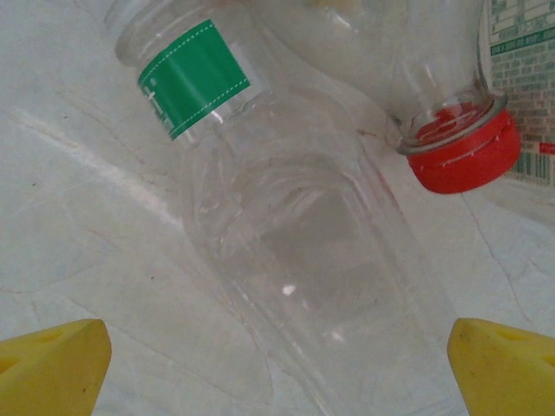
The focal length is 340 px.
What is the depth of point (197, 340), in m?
0.166
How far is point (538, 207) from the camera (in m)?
0.146
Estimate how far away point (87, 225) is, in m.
0.145
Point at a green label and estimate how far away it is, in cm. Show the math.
Pixel: (195, 74)
Edge pixels: (168, 46), (213, 109)
Size in the image = sqrt((213 - 168)**2 + (109 - 46)**2) = 77 px
Actual size ~ 1.8 cm
Distance = focal length * actual size / size in the image = 340 * 1.8 / 77 = 7.9 cm
